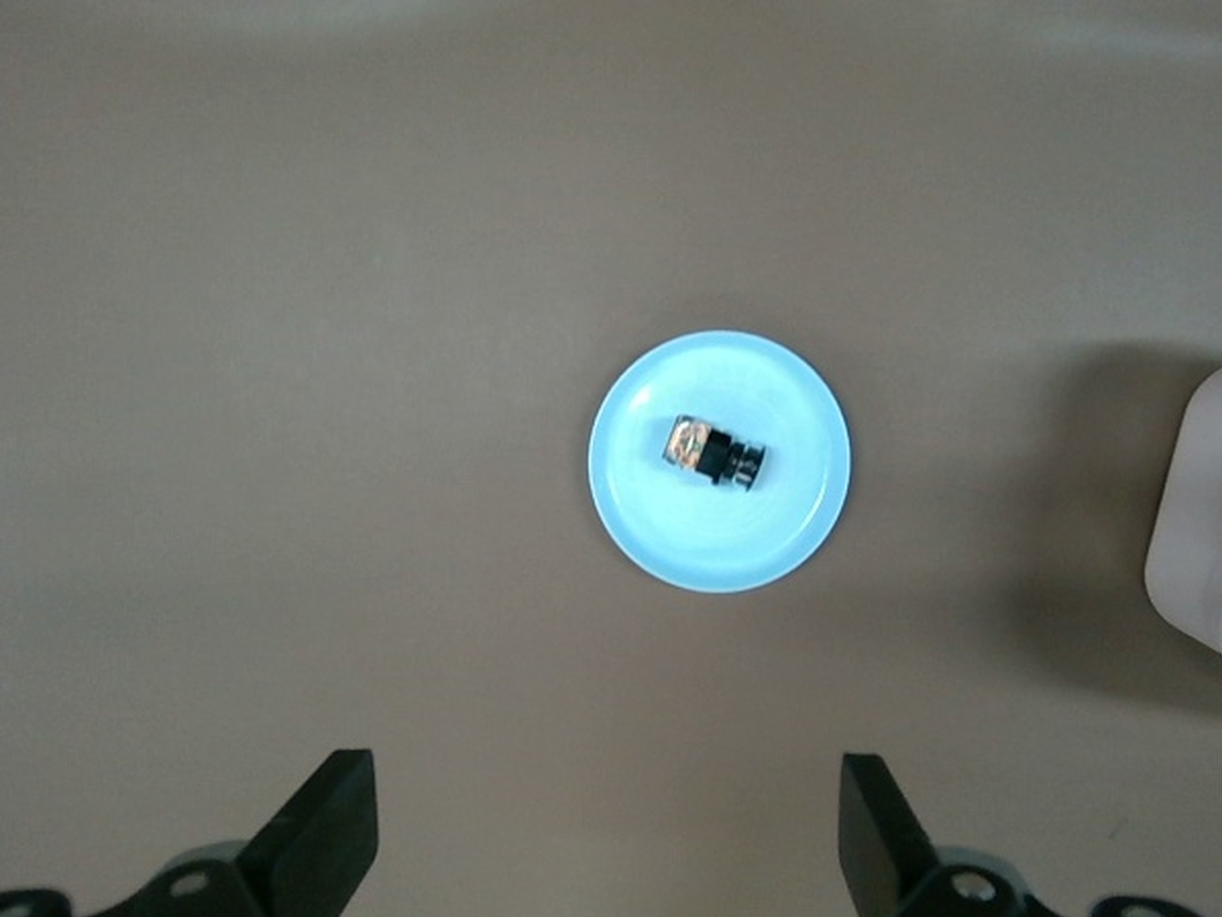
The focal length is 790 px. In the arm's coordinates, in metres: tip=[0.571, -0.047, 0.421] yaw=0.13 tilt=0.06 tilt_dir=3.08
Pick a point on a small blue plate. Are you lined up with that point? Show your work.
Small blue plate: at (699, 534)
Where the gripper would land: (677, 537)
Gap right in the picture: about 0.016 m
Gap up in the picture: about 0.002 m
Picture right, in the arm's axes = (cos(yaw), sin(yaw)) = (cos(0.13), sin(0.13)) = (0.992, 0.130)
Picture up, in the arm's axes = (-sin(yaw), cos(yaw)) = (-0.130, 0.992)
Move = gap right * picture right + gap up * picture up = 0.016 * (0.992, 0.130) + 0.002 * (-0.130, 0.992) = (0.016, 0.004) m
Target = tip + move = (0.571, -0.047) + (0.016, 0.004) = (0.587, -0.043) m
Length of the move = sqrt(0.016^2 + 0.004^2) = 0.016 m
Lined up (within 0.02 m)? 0.016 < 0.02, so yes
